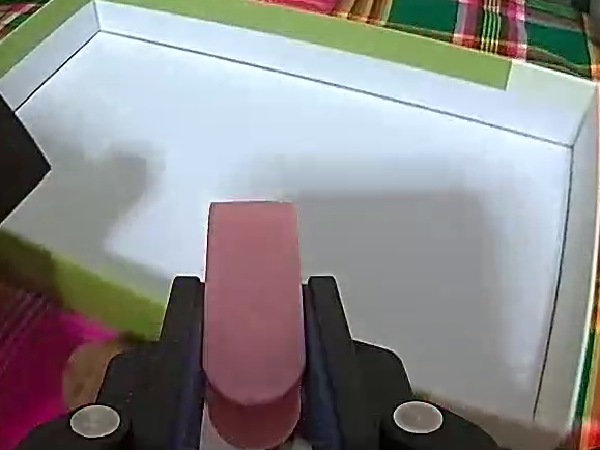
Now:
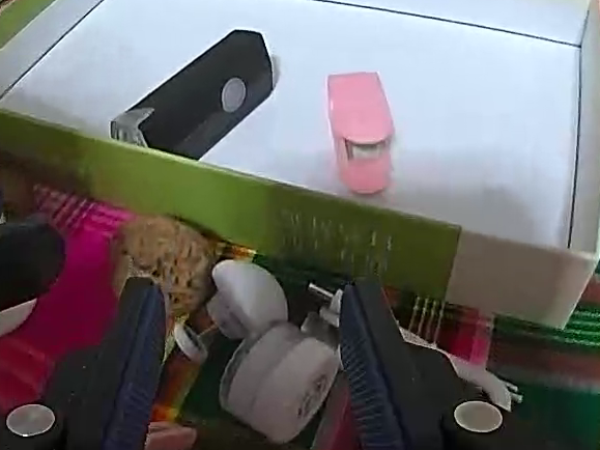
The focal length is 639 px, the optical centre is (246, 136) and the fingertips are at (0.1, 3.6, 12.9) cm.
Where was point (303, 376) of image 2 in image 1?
out of view
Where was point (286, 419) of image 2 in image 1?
out of view
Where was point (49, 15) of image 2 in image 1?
[17, 71]
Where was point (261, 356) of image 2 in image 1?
out of view
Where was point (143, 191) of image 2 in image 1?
[107, 300]
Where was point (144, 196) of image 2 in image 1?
[108, 306]
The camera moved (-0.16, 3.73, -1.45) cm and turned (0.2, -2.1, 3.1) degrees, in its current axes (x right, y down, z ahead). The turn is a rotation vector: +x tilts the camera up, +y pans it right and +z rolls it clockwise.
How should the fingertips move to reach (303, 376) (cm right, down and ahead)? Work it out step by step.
In image 1: out of view, so can't triangulate
Depth ≈ 13.9 cm
Right of the camera ≈ 1.3 cm
Down from the camera ≈ 5.5 cm
Offset = (right, down, depth) - fingertips = (1.3, 5.5, 13.9) - (0.1, 3.6, 12.9) = (1.2, 1.9, 1.0) cm
If I closed now, would that point be between the fingertips? no
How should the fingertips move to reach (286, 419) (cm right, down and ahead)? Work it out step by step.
In image 1: out of view, so can't triangulate
Depth ≈ 14.1 cm
Right of the camera ≈ 0.9 cm
Down from the camera ≈ 6.7 cm
Offset = (right, down, depth) - fingertips = (0.9, 6.7, 14.1) - (0.1, 3.6, 12.9) = (0.8, 3.1, 1.2) cm
If I closed now, would that point be between the fingertips? no
